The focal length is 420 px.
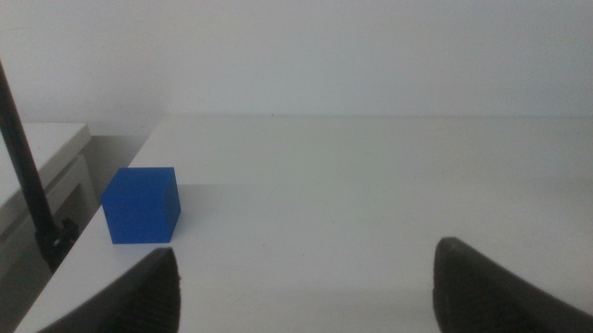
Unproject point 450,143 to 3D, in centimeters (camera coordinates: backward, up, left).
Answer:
(-56.1, 3.3, -20.0)

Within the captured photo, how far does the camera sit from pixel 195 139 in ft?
1.92

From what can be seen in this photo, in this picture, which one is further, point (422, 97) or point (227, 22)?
point (422, 97)

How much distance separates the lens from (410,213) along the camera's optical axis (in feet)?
1.39

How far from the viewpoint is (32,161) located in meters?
0.44

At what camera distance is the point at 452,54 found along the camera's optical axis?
0.59 m

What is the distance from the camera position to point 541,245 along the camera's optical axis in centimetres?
37.7

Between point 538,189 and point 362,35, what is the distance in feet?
0.97

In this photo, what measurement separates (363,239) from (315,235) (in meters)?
0.04

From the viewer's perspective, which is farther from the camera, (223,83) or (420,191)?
(223,83)

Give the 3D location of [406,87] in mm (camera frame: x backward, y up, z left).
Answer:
(-613, 119, -153)

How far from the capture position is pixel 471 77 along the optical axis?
0.60m

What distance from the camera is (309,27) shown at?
57.5 cm

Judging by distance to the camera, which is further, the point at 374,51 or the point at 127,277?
the point at 374,51

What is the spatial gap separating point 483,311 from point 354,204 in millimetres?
347

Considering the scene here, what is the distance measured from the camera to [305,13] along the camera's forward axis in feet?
1.86

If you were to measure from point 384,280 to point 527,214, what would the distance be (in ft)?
0.59

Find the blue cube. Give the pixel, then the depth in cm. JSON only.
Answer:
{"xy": [141, 205], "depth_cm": 36.3}
